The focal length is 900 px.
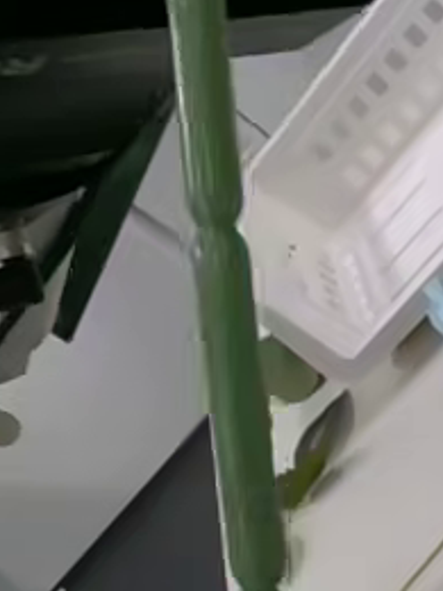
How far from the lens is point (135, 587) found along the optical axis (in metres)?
2.822

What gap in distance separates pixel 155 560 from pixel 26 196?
2.735 meters

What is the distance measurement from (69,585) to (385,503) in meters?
3.007

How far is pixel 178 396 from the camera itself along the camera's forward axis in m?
2.949

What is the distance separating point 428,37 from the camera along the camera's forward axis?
2.633 ft

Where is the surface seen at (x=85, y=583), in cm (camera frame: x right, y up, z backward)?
(-50.2, -105.5, -320.6)

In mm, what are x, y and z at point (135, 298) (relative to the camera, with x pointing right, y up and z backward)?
(-260, -17, -2761)

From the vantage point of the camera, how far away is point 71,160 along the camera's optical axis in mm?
197

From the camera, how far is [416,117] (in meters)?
0.825

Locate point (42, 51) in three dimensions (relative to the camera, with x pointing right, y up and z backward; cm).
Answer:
(-2.6, 3.6, -14.0)

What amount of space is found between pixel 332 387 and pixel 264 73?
1.704 meters

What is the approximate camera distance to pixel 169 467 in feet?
10.240

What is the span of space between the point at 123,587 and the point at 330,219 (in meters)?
2.349

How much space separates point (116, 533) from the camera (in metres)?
3.220

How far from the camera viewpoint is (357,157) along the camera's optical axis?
838mm

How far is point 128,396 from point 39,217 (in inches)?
107.60

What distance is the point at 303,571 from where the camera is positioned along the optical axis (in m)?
0.619
